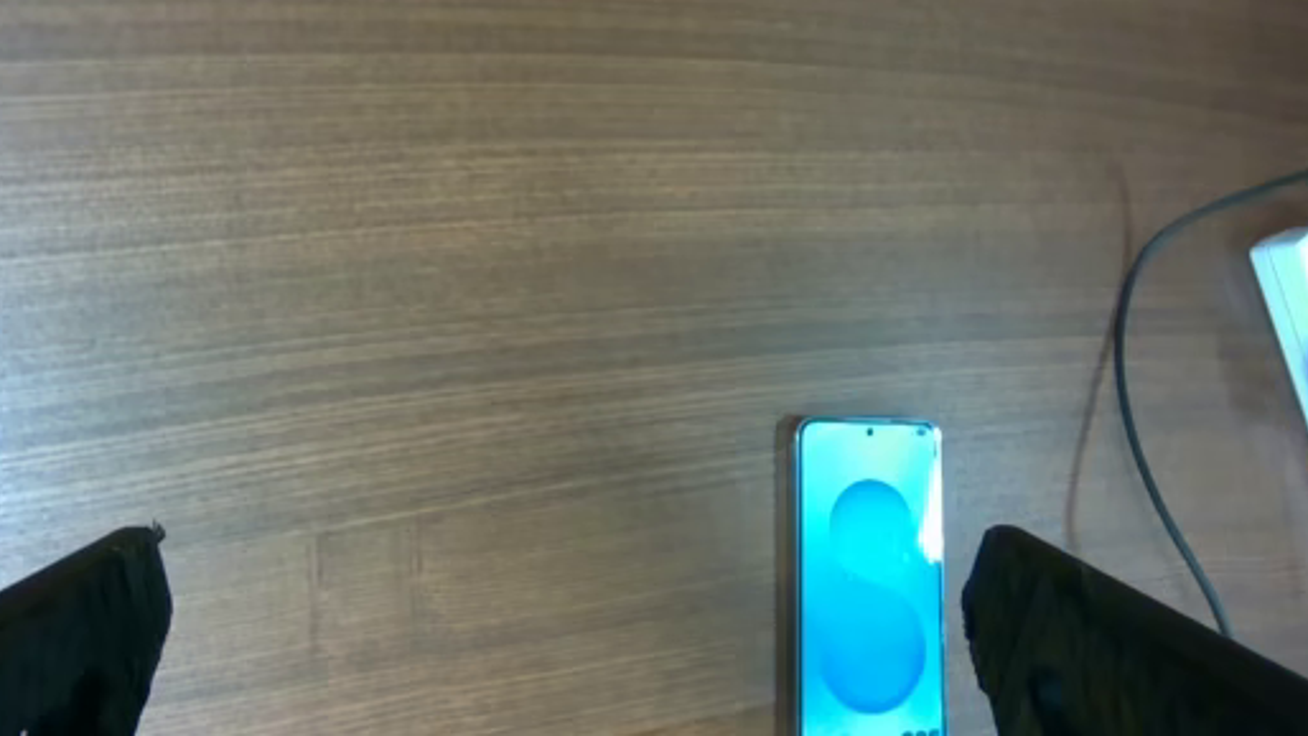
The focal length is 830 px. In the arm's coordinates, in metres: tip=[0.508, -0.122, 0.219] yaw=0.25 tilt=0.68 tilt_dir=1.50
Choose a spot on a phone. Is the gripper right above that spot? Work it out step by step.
Phone: at (869, 536)
Spot straight below the gripper: (419, 474)
Offset right in the picture ~ 0.192 m
Offset up in the picture ~ -0.025 m
Picture right, in the arm's axes = (cos(yaw), sin(yaw)) = (cos(0.25), sin(0.25)) = (0.969, 0.247)
Picture up, in the arm's axes = (-sin(yaw), cos(yaw)) = (-0.247, 0.969)
Move = offset right * picture right + offset up * picture up = 0.192 * (0.969, 0.247) + (-0.025) * (-0.247, 0.969) = (0.192, 0.023) m
Goal = tip + move = (0.508, -0.122) + (0.192, 0.023) = (0.700, -0.099) m
Distance to move = sqrt(0.192**2 + 0.023**2) = 0.193 m
Lined up (within 0.02 m)? 0.193 >= 0.02, so no
